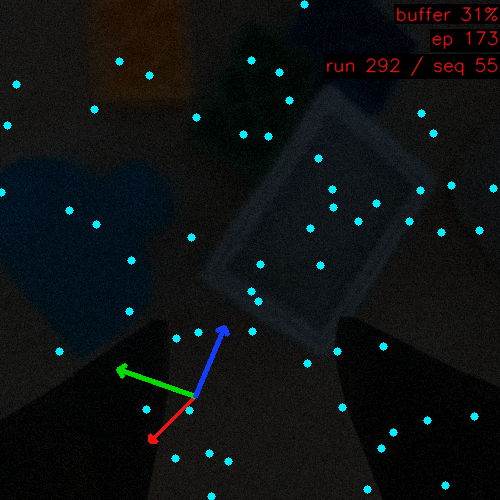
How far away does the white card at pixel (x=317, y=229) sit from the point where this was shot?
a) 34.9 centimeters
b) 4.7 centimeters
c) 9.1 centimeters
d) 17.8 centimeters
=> d)
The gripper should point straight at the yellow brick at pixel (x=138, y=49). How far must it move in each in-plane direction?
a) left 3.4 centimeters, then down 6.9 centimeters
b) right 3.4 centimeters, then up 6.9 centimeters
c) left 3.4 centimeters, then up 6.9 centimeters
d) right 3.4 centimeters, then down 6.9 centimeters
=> c)
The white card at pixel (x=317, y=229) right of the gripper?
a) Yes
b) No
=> a)
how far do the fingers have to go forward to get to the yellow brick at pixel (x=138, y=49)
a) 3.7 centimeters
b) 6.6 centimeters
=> b)
